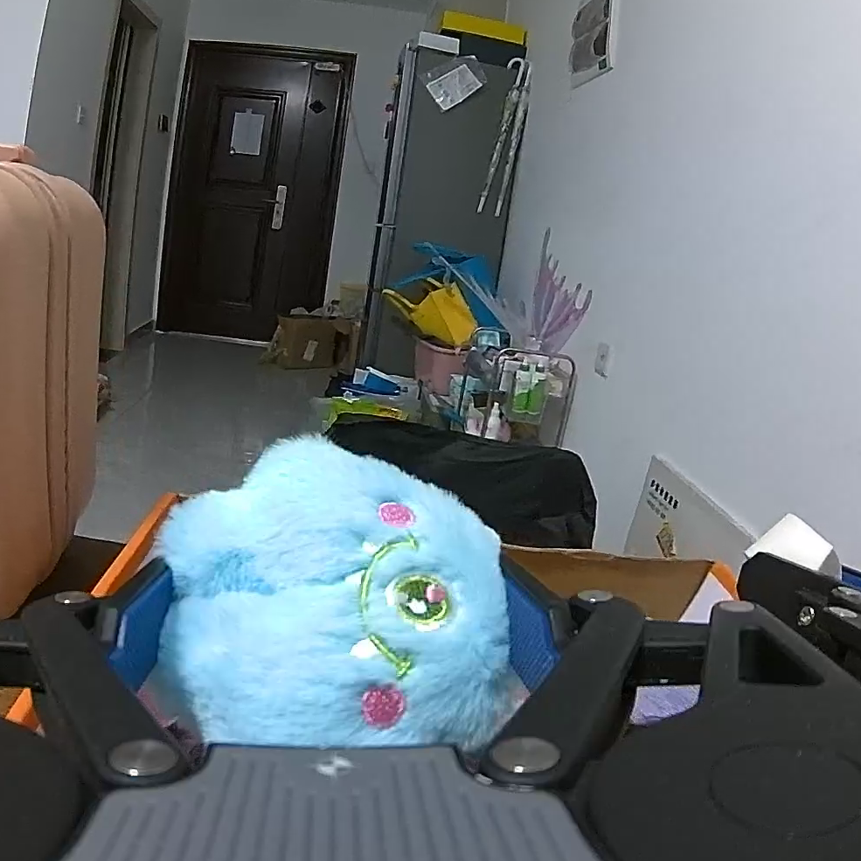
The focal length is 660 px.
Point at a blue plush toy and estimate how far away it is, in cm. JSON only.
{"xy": [340, 600], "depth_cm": 11.9}
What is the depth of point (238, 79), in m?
4.127
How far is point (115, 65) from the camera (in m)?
3.081
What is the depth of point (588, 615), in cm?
9.9
